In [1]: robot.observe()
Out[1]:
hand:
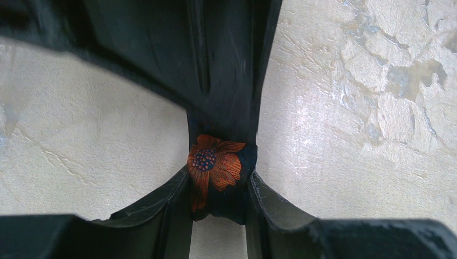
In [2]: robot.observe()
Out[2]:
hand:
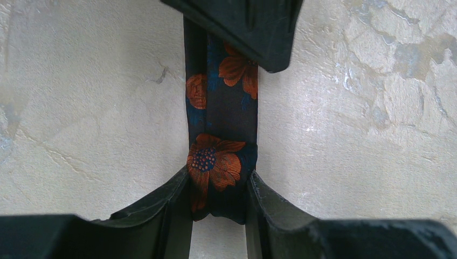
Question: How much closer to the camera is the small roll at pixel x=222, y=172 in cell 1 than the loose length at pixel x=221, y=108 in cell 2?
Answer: 27 mm.

